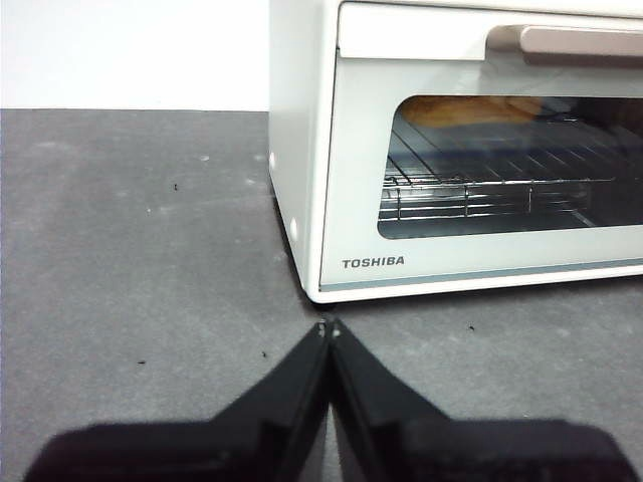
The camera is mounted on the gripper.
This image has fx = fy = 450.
Need the closer of point 137,133 and point 159,387 to the camera. Use a full sentence.
=> Of point 137,133 and point 159,387, the one in front from the camera's view is point 159,387.
In this picture, how far from the camera is point 259,301? Use a full sentence.
=> Seen from the camera, point 259,301 lies at a depth of 32.8 centimetres.
Let me check the distance from point 465,378 to point 91,283. Use a full sentence.
=> Between point 465,378 and point 91,283, the distance is 26.6 centimetres.
